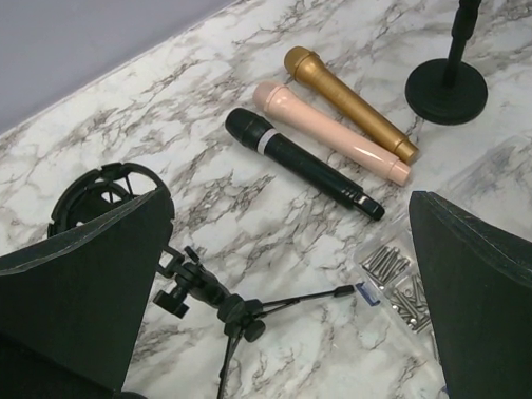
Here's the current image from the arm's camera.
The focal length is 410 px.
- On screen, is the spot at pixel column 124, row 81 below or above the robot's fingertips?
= above
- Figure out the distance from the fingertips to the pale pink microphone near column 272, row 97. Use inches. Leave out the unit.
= 16.3
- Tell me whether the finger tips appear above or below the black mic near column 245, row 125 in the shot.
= below
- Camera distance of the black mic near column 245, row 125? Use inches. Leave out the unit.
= 21.0
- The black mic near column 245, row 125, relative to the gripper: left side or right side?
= left
